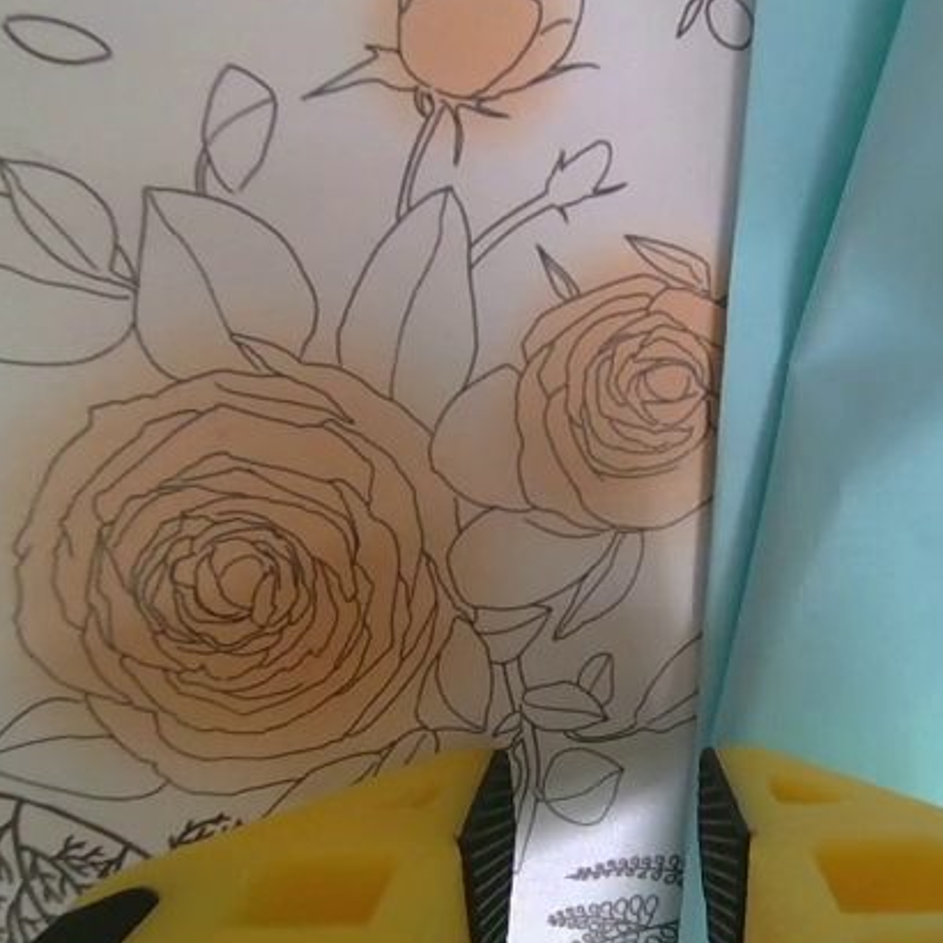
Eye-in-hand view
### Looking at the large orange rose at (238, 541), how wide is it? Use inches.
About 1.6 in.

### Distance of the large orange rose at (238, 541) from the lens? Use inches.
About 3.3 in.

